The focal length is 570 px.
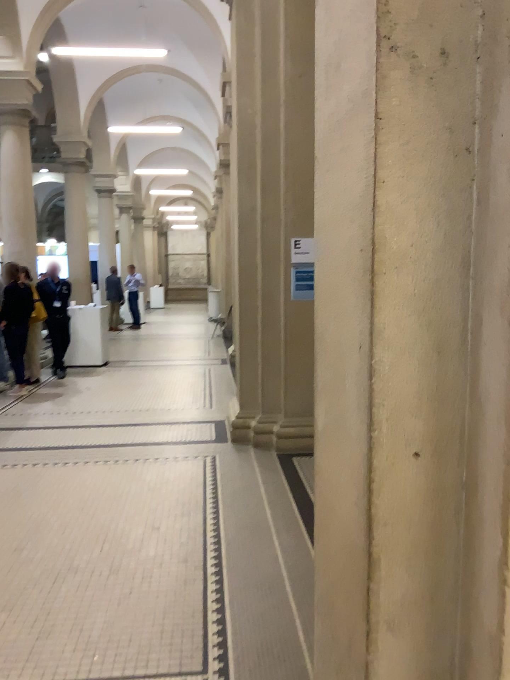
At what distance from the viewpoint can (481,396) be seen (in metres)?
1.00

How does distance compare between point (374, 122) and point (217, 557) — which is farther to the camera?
point (217, 557)

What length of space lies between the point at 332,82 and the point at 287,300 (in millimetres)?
3531

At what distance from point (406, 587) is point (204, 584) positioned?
1913 mm

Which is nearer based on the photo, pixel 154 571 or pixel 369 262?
pixel 369 262

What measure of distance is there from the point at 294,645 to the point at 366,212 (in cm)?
195

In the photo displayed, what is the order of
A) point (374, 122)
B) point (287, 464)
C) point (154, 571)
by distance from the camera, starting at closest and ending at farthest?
point (374, 122), point (154, 571), point (287, 464)

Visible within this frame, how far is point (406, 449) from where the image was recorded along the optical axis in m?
1.07

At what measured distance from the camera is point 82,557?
3057mm

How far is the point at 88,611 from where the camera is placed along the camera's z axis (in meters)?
2.56

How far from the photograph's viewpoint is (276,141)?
190 inches

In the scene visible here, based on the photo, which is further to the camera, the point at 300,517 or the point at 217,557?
the point at 300,517

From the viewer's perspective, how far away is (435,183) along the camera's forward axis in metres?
1.02

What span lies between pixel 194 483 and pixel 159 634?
1738 mm

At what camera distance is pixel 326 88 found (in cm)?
135

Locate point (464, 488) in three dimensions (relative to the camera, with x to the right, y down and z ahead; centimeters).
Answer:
(39, 29, 107)

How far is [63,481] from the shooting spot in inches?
168

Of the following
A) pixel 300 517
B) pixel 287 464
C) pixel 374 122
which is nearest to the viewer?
pixel 374 122

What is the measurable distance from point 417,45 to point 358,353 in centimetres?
55

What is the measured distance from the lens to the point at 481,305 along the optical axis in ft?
3.26

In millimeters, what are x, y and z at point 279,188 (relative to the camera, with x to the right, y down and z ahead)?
(191, -1250, 4742)

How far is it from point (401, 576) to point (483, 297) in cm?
55

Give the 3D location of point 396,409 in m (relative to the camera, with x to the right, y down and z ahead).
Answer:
(0.26, 0.13, 1.06)
